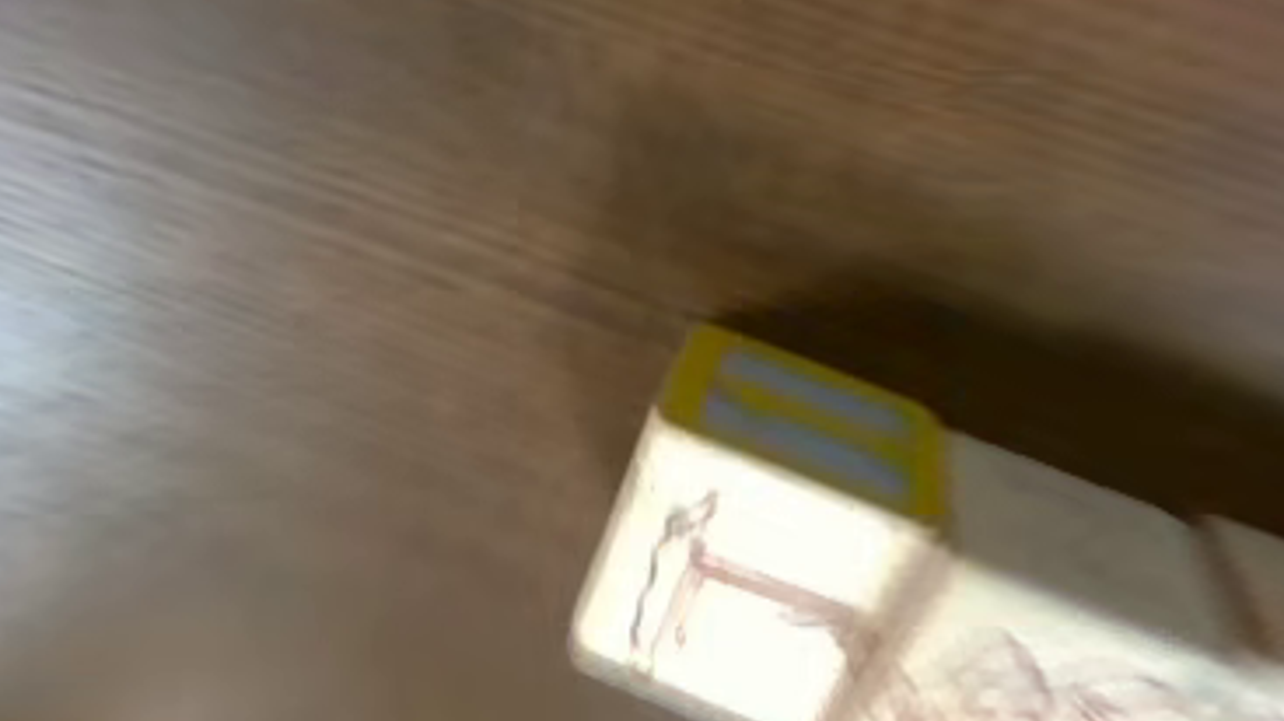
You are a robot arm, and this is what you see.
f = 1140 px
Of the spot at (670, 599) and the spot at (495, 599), the spot at (495, 599) is lower.
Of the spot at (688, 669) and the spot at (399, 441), the spot at (399, 441) is lower.
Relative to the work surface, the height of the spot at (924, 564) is 34 millimetres.
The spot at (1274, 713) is 32 millimetres above the work surface.
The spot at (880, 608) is 34 millimetres above the work surface.
